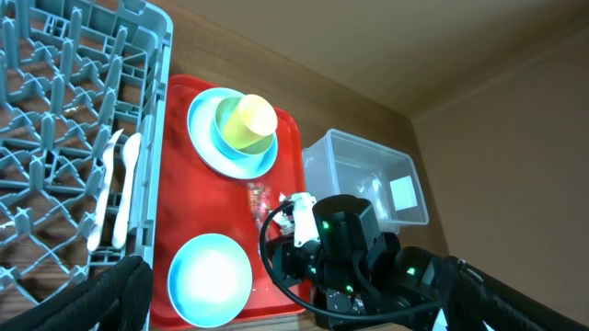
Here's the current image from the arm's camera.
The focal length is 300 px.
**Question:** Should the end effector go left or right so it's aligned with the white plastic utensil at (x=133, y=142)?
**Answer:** The white plastic utensil at (x=133, y=142) lies to the gripper's left.

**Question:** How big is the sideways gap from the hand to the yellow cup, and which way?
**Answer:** For the fingers to line up with the yellow cup, the hand should shift 6.9 cm left.

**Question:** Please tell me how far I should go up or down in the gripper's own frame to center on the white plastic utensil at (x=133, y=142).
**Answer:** In the tool frame, the vertical correction needed to align with the white plastic utensil at (x=133, y=142) is 7.6 cm down.

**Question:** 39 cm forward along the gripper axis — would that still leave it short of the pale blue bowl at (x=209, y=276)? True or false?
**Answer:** false

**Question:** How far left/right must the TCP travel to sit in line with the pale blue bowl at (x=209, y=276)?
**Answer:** I need to move sideways to line up with the pale blue bowl at (x=209, y=276), and the move is 12.2 cm left.

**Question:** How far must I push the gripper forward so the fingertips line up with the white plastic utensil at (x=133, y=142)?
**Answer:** To be level with the white plastic utensil at (x=133, y=142), the gripper must still advance 30.3 cm.

